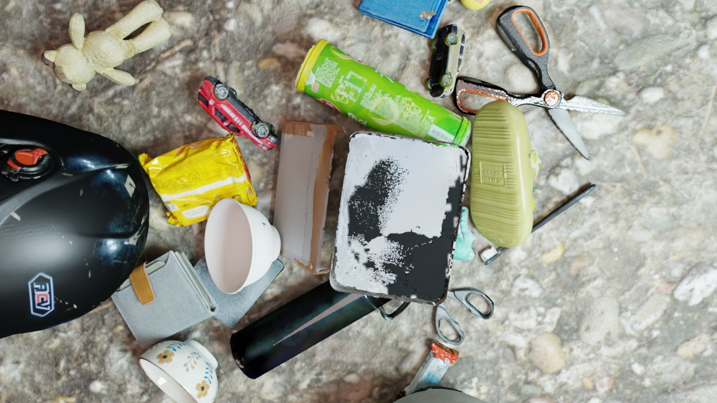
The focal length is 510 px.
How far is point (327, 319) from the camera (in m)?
0.648
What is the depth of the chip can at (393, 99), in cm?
64.3
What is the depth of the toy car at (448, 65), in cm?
64.9
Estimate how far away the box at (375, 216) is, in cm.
59.8
